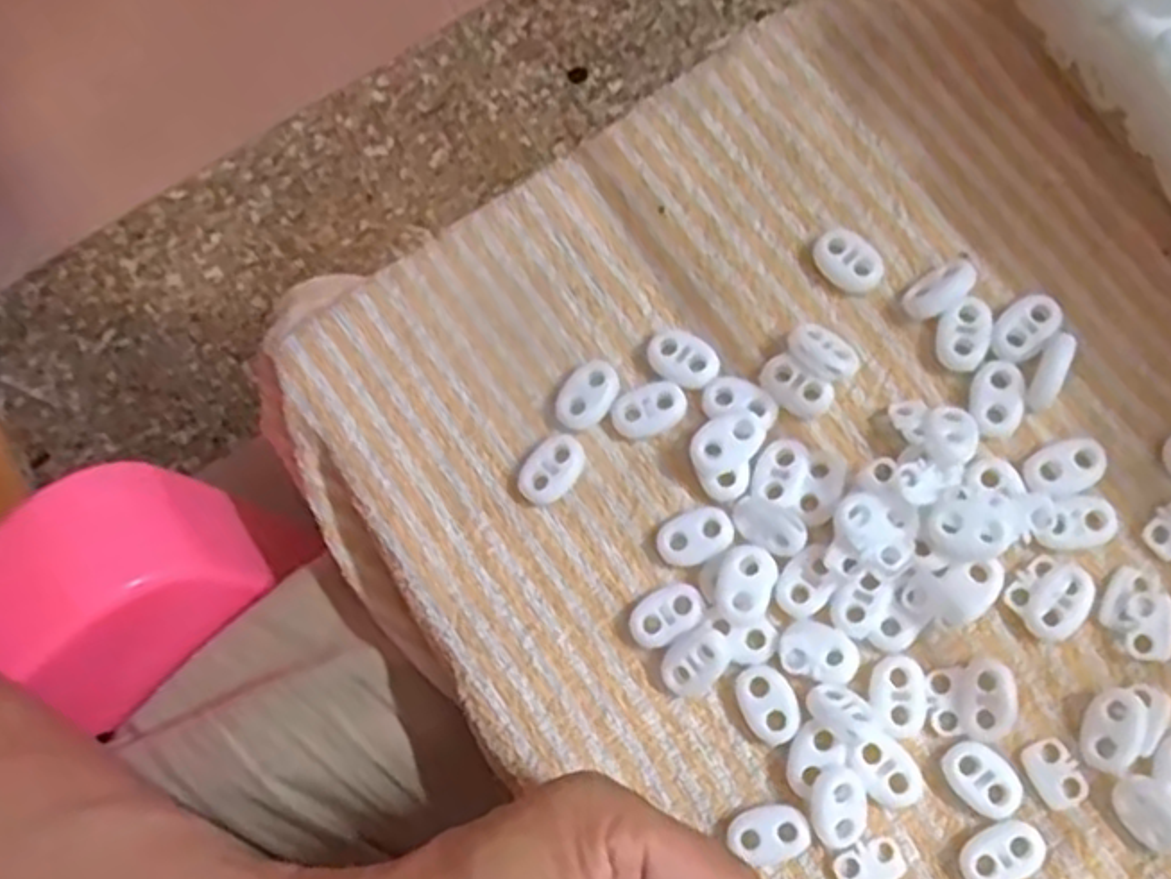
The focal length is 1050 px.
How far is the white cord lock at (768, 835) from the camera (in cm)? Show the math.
Opposite edges: (725, 835), (811, 835)
Physical size ≈ 2.3 cm
Size in pixels = 811 − 725 = 86 px
Depth = focal length × physical size / size in pixels = 1050 × 2.3 / 86 = 28.1 cm
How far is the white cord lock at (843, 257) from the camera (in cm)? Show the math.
Opposite edges: (820, 234), (875, 288)
Physical size ≈ 2.3 cm
Size in pixels = √((875 − 820)² + (288 − 234)²) = 77 px
Depth = focal length × physical size / size in pixels = 1050 × 2.3 / 77 = 31.4 cm
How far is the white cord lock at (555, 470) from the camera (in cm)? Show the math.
Opposite edges: (577, 439), (524, 500)
Physical size ≈ 2.4 cm
Size in pixels = √((577 − 524)² + (500 − 439)²) = 81 px
Depth = focal length × physical size / size in pixels = 1050 × 2.4 / 81 = 31.1 cm
